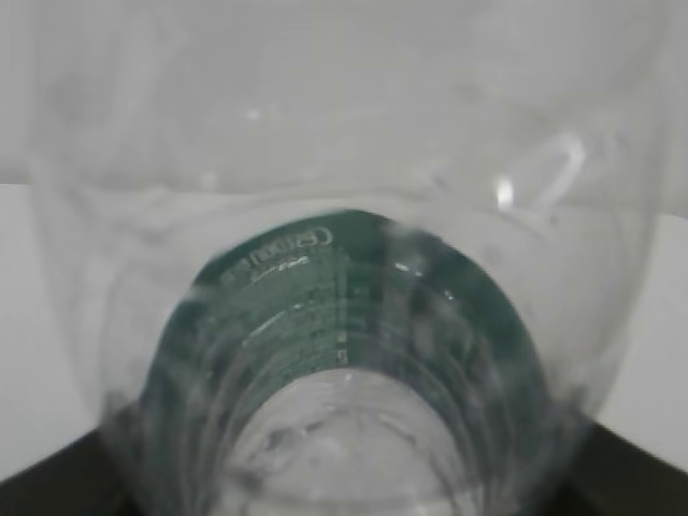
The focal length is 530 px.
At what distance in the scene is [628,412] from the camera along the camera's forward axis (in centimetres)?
28.0

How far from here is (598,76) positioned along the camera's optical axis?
40.5 cm

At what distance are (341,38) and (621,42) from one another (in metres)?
0.205

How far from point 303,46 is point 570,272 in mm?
254

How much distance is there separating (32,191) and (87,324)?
7.28 inches

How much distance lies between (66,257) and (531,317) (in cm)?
31.8

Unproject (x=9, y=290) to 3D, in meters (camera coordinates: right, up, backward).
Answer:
(-0.216, -0.034, -0.340)

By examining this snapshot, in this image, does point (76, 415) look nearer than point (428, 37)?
Yes

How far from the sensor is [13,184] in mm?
453

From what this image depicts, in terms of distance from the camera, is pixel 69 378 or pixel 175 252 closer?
pixel 69 378

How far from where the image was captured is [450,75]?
0.405 metres

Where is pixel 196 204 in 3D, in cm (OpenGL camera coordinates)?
(-11.8, 2.6, -41.5)

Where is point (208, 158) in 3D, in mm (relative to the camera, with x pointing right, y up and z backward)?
(-117, 67, -446)

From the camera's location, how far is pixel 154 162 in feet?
1.483

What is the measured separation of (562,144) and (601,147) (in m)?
0.032

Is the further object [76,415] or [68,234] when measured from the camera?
[68,234]

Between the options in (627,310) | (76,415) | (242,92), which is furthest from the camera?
(242,92)

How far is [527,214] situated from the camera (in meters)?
0.430

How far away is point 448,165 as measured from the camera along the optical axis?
0.443m

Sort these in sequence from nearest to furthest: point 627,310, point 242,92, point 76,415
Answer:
point 76,415 < point 627,310 < point 242,92

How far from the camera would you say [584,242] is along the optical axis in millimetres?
409

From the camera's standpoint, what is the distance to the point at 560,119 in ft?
1.407

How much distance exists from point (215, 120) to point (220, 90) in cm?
2.7
